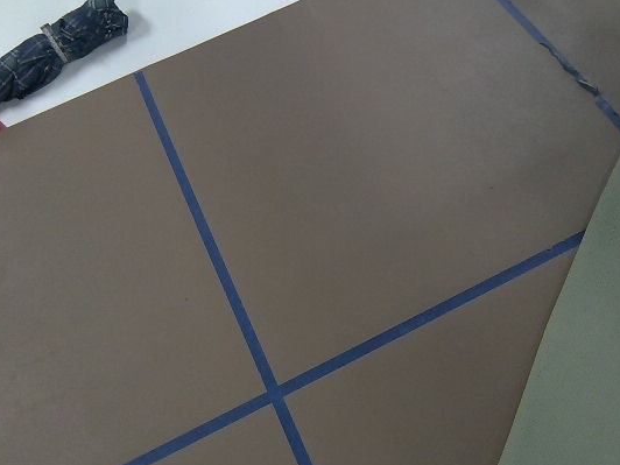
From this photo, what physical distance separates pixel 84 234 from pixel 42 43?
0.361 metres

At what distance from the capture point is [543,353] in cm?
42.9

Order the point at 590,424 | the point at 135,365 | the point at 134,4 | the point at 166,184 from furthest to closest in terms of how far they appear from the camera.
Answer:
the point at 134,4 → the point at 166,184 → the point at 135,365 → the point at 590,424

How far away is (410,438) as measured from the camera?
415 mm

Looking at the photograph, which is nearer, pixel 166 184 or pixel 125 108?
pixel 166 184

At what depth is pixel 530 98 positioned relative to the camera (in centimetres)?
53.8

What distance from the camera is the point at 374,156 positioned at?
0.532m

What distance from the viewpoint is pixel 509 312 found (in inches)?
17.64

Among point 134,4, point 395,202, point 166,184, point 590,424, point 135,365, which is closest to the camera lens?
point 590,424

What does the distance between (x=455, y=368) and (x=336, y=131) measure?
25.9cm

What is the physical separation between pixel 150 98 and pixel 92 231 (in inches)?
6.48

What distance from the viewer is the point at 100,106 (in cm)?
60.5

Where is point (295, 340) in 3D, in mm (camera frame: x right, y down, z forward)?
(-12, 92, 461)

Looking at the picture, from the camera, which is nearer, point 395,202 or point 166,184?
point 395,202

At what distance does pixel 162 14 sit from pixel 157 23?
0.019m

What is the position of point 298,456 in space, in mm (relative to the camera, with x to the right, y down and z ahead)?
(-9, 175, 420)

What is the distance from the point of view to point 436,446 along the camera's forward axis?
1.347 feet

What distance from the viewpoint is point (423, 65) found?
1.880 feet

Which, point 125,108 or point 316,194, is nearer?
point 316,194

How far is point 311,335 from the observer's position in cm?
46.2

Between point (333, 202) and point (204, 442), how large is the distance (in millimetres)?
239

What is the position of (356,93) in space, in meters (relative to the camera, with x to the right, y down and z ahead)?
(0.048, -0.145, 0.568)

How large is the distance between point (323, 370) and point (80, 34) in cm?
58.8
